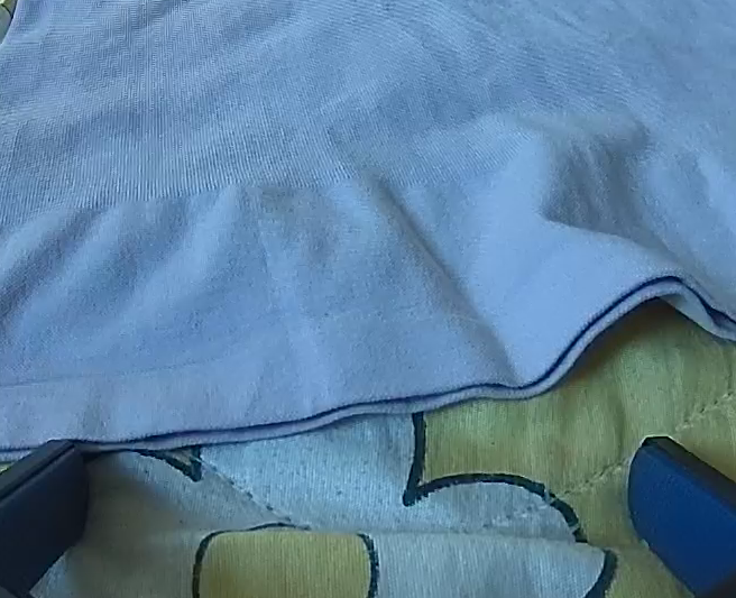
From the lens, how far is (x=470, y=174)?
0.210 metres

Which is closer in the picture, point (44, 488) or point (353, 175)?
point (44, 488)

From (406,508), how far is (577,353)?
44mm

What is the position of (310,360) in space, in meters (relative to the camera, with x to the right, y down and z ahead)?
(-0.011, 0.012, 0.159)

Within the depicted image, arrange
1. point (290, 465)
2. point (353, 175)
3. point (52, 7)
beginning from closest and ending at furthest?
point (290, 465) < point (353, 175) < point (52, 7)

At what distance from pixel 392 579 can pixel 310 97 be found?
0.147 metres

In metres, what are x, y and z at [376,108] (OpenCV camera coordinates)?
(0.002, -0.053, 0.230)

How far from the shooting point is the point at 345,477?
0.149m

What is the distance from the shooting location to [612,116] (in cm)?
23.5

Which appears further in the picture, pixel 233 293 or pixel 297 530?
pixel 233 293

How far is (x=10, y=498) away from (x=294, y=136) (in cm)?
13.3

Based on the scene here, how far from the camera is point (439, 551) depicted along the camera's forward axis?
0.135 m

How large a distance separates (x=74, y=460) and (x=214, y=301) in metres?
0.048

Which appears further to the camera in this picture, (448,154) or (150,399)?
(448,154)

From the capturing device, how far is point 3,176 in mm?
203

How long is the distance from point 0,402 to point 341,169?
9.9 cm

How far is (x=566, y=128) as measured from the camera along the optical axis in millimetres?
222

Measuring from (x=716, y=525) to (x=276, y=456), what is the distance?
7.9 centimetres

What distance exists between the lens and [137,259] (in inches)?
7.12

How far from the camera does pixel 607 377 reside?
0.543 feet

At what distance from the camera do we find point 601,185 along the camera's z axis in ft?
0.656

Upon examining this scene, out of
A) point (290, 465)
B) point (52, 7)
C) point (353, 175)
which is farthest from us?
point (52, 7)

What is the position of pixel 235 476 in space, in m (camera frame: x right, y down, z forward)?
(-0.024, 0.032, 0.150)
